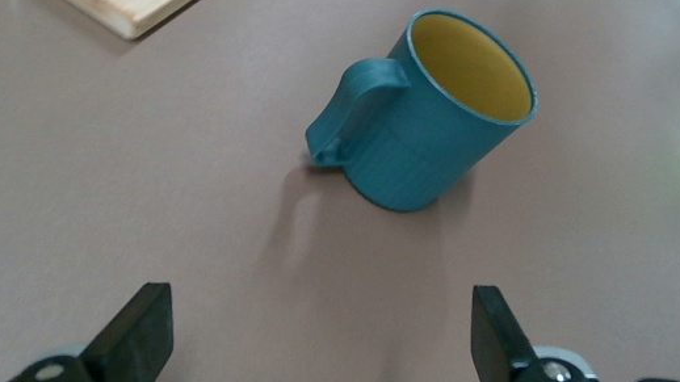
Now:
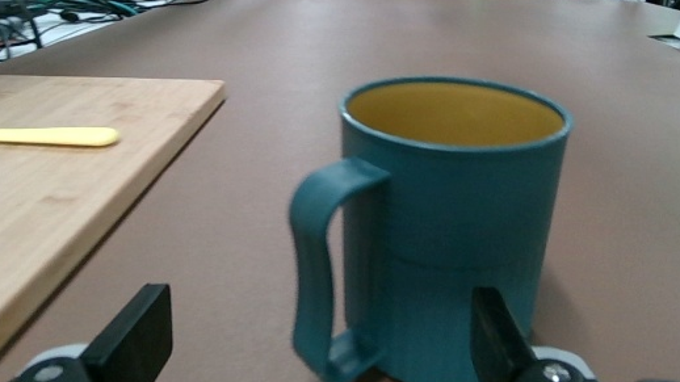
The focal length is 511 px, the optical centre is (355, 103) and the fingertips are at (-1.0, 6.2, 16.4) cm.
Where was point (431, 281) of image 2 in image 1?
[397, 148]
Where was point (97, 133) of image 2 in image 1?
out of view
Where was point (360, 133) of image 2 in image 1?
[410, 52]
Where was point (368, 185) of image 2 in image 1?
[395, 86]
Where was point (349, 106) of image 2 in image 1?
[417, 23]
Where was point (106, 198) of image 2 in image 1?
out of view
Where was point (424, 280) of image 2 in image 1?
[394, 145]
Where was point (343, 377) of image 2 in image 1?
[323, 162]
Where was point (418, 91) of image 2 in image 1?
[467, 32]
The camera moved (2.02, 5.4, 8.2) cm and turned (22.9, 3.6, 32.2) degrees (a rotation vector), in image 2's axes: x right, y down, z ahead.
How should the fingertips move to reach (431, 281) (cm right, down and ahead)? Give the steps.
Match in image 1: (397, 148)
Lens distortion: small
Without the rotation = (397, 148) rotated by (-22.9, -3.6, -32.2) degrees = (449, 336)
Parallax in y = 336 − 281 = 55 px
Pixels from centre = 336 − 103 = 233 px
Depth = (focal length × move down − pixels from centre × move ahead) / parallax = (511 × 5.4 − 233 × 8.2) / 55 = (2759.4 − 1910.6) / 55 = 848.8 / 55 = 15.4 cm
Right of the camera = (x − centre x) × depth / focal length = (431 − 355) × 15.4 / 511 = 2.3 cm
Down from the camera = (y − centre y) × depth / focal length = (281 − 103) × 15.4 / 511 = 5.4 cm
Offset = (right, down, depth) − fingertips = (2.3, 5.4, 15.4) − (-1.0, 6.2, 16.4) = (3.3, -0.8, -1.0) cm
If I closed now, would that point be between the fingertips? maybe
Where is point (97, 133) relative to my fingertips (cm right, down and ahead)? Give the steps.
Match in image 1: out of view, so can't triangulate
Depth by eye ≈ 33.6 cm
Right of the camera ≈ -17.1 cm
Down from the camera ≈ 1.9 cm
Offset = (right, down, depth) − fingertips = (-17.1, 1.9, 33.6) − (-1.0, 6.2, 16.4) = (-16.1, -4.3, 17.2) cm
If I closed now, would that point be between the fingertips? no
